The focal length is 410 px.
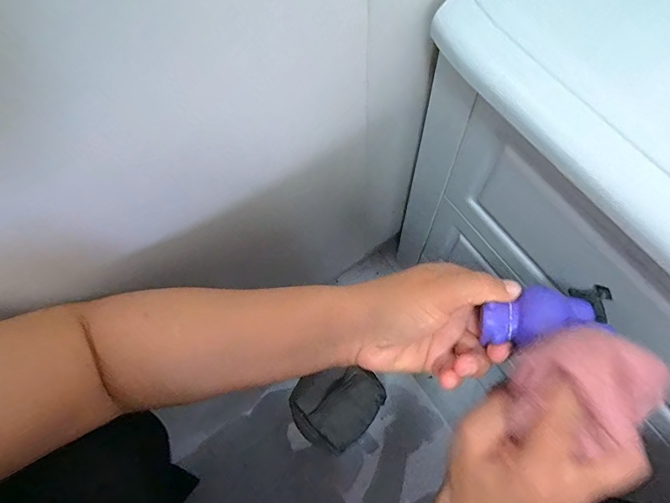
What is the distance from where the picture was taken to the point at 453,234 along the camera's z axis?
49.2 cm

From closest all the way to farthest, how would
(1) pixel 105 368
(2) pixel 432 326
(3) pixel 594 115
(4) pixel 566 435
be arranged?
(4) pixel 566 435
(2) pixel 432 326
(1) pixel 105 368
(3) pixel 594 115

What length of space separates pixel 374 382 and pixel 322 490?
271 millimetres

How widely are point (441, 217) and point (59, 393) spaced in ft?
1.307

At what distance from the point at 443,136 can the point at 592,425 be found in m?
0.282

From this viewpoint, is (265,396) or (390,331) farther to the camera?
(265,396)

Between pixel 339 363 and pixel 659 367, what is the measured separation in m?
0.186

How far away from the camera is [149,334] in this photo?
0.286 metres

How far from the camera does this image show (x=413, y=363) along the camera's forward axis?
0.287 metres

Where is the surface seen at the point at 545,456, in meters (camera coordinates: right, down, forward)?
(0.116, 0.113, 0.217)

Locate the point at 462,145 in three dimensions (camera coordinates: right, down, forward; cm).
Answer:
(11.7, -9.6, 37.7)

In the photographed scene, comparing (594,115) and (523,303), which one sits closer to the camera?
(523,303)

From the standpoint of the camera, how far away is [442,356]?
28.6cm

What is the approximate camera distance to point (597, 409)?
20.1cm

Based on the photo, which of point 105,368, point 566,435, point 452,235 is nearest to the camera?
point 566,435

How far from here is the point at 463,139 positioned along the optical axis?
0.370m

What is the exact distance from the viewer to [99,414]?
28.8 cm

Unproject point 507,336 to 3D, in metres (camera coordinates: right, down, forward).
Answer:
(0.110, 0.054, 0.256)

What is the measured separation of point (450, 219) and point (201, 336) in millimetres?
318

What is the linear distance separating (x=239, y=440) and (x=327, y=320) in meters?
0.490

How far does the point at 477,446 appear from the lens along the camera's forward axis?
0.250 meters

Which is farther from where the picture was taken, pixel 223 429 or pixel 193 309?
pixel 223 429

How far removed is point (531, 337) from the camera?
0.250 metres
